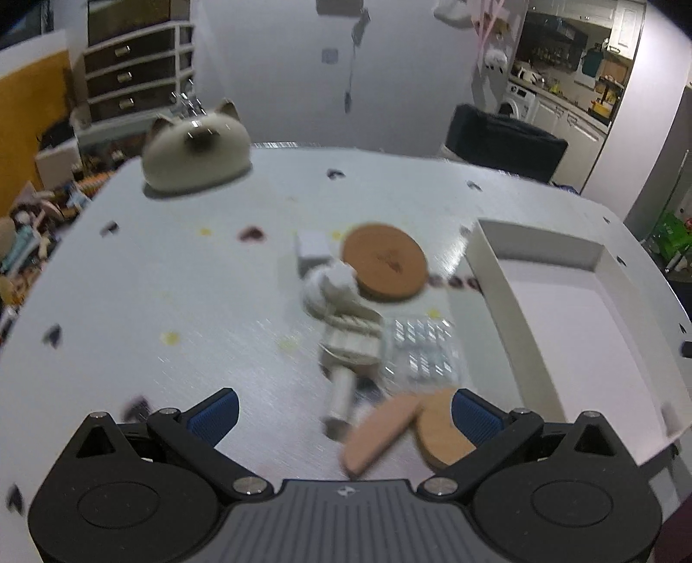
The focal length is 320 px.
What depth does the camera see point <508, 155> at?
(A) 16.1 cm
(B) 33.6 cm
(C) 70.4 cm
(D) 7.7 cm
C
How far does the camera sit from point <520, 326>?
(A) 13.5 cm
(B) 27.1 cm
B
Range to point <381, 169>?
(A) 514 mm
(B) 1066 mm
A
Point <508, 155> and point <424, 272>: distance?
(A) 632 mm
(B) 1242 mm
A
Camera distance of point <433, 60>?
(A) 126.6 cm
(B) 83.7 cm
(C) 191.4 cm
B
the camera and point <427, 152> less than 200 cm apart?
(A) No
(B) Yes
B
